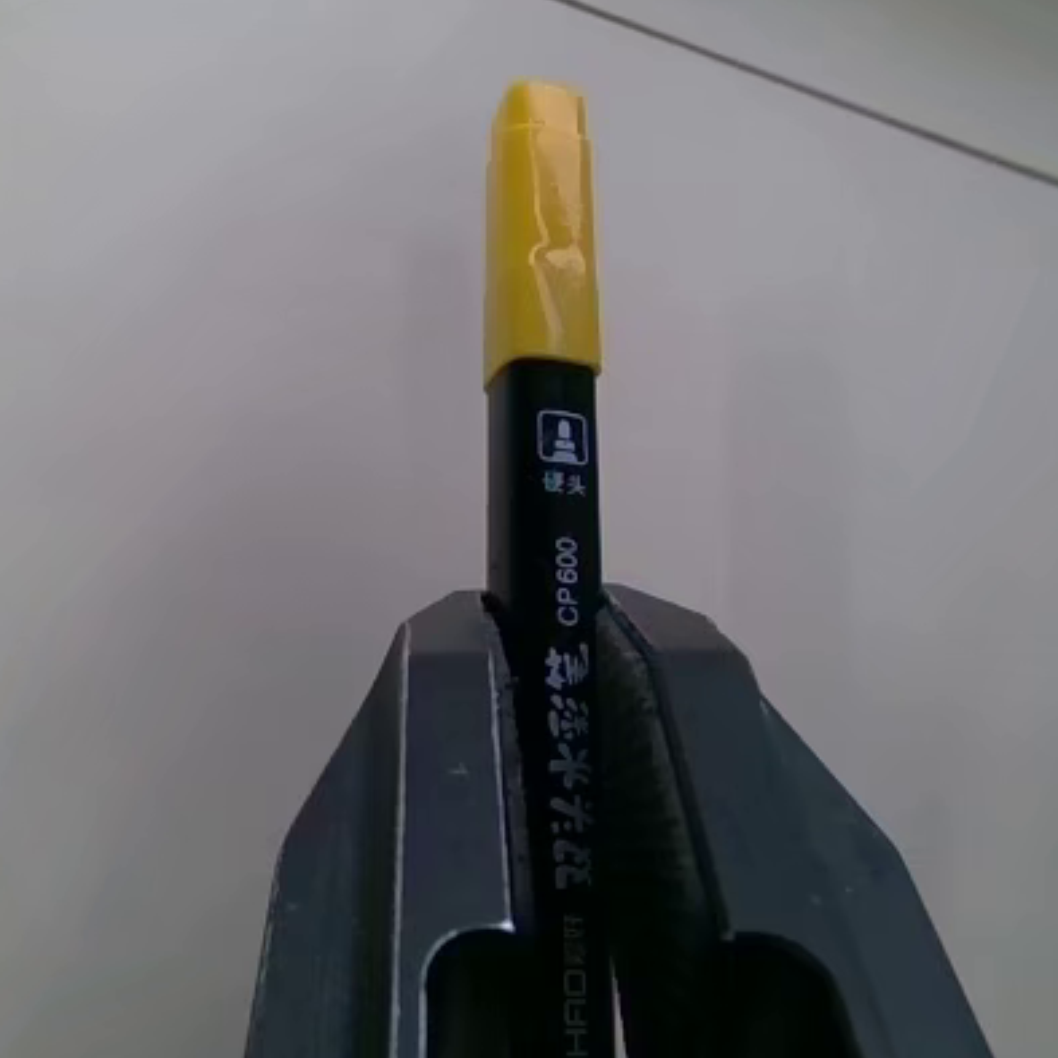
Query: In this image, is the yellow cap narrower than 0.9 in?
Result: yes
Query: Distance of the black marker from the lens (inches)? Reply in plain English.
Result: The range from the camera to the black marker is 3.4 in.
